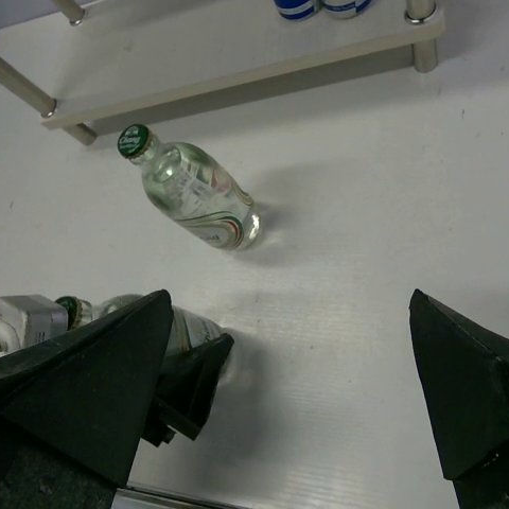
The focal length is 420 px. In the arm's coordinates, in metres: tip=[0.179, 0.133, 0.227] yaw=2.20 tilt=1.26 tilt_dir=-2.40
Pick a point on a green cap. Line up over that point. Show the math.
Green cap: at (133, 140)
Spot straight below the gripper: (392, 364)
Error right in the image ≈ -0.147 m
Error up in the image ≈ 0.144 m
Image right, in the arm's axes = (cos(yaw), sin(yaw)) = (cos(2.20), sin(2.20)) = (-0.589, 0.808)
Image up, in the arm's axes = (-sin(yaw), cos(yaw)) = (-0.808, -0.589)
Move = error right × image right + error up × image up = -0.147 × (-0.589, 0.808) + 0.144 × (-0.808, -0.589) = (-0.030, -0.204) m
New position = tip + move = (0.179, 0.133) + (-0.030, -0.204) = (0.149, -0.071) m
Length of the move = √((-0.030)² + (-0.204)²) = 0.206 m
Lined up before moving (within 0.02 m)? 0.206 ≥ 0.02, so no
